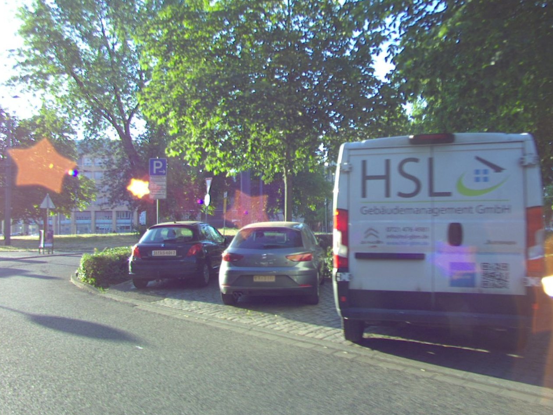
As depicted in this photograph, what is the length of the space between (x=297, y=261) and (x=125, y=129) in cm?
3114

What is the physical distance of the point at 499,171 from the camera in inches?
161

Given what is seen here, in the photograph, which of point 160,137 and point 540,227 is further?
point 160,137

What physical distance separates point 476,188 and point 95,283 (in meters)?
9.15

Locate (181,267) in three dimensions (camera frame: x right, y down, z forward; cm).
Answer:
(-200, 125, 940)

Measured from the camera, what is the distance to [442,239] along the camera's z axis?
13.8 feet

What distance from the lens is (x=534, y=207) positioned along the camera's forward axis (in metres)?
3.98

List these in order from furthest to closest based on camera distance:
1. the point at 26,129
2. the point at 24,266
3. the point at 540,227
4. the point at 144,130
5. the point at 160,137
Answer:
the point at 26,129 > the point at 144,130 > the point at 160,137 > the point at 24,266 > the point at 540,227

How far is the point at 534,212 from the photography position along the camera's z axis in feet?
13.1

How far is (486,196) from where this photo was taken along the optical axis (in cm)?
411

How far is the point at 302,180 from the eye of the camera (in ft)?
137

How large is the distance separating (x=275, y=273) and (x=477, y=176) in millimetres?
3716

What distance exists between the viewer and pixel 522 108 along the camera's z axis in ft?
30.3

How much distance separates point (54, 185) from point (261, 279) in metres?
45.8

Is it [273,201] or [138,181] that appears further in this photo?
[273,201]

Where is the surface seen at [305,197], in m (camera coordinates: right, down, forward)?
(2.69, -0.87, 40.35)

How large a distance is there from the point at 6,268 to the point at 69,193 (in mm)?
44729

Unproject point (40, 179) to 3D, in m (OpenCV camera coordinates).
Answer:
(-24.57, -2.80, 46.68)

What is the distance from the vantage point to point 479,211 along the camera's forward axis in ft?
13.5

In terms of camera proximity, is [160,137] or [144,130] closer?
[160,137]

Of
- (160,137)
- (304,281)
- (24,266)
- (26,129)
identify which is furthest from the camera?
(26,129)

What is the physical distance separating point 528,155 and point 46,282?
38.6 feet

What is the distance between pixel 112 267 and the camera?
11.6 meters
